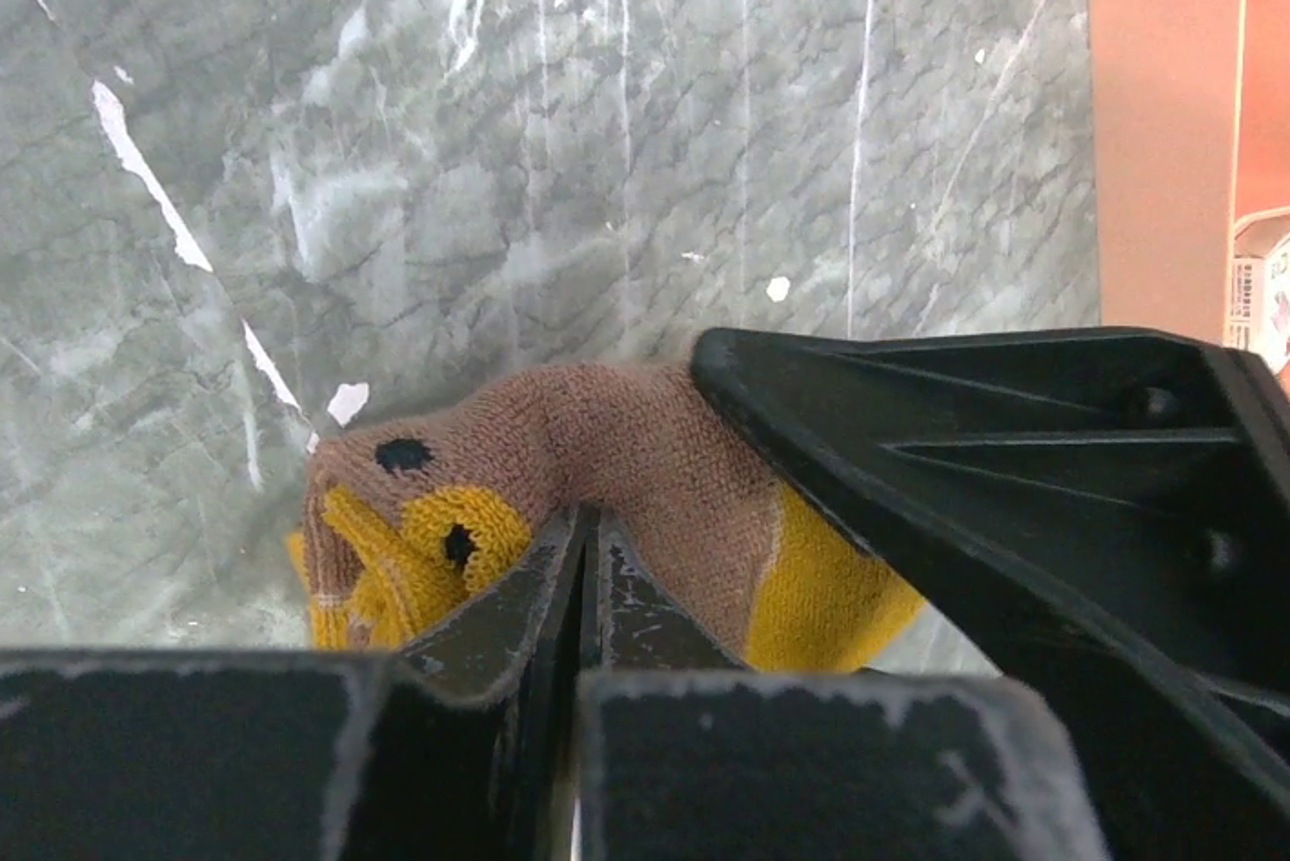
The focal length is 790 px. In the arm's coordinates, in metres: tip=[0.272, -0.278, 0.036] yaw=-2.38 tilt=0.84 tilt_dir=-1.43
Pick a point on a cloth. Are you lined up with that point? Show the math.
Cloth: at (439, 486)
Going straight down, the gripper lands at: (517, 478)
Error right in the image: about -0.030 m
Error up in the image: about 0.012 m
Image right, in the arm's axes = (cos(yaw), sin(yaw)) = (cos(-2.38), sin(-2.38)) = (-0.724, -0.690)
Image up, in the arm's axes = (-sin(yaw), cos(yaw)) = (0.690, -0.724)
Move = error right * image right + error up * image up = -0.030 * (-0.724, -0.690) + 0.012 * (0.690, -0.724) = (0.030, 0.012) m
Goal = tip + move = (0.272, -0.278) + (0.030, 0.012) = (0.302, -0.266) m
Length of the move = sqrt(0.030^2 + 0.012^2) = 0.032 m
Lined up (within 0.02 m)? 0.032 >= 0.02, so no
